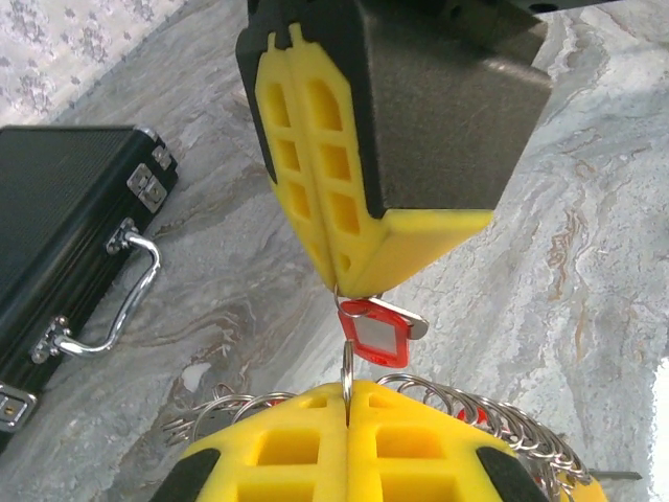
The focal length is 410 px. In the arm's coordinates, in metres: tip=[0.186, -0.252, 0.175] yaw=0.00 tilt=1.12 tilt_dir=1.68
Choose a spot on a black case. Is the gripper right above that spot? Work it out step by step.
Black case: at (52, 230)
Spot straight below the gripper: (414, 498)
Offset right in the picture: about -0.248 m
Offset up in the picture: about 0.172 m
Picture right, in the arm's axes = (cos(yaw), sin(yaw)) = (cos(0.00), sin(0.00)) = (1.000, 0.000)
Picture up, in the arm's axes = (-sin(yaw), cos(yaw)) = (0.000, 1.000)
Move = offset right * picture right + offset up * picture up = -0.248 * (1.000, 0.000) + 0.172 * (0.000, 1.000) = (-0.248, 0.172) m
Target = tip + move = (0.186, -0.252) + (-0.248, 0.172) = (-0.062, -0.080) m
Distance to move = sqrt((-0.248)^2 + 0.172^2) = 0.302 m
Lined up (within 0.02 m)? 0.302 >= 0.02, so no
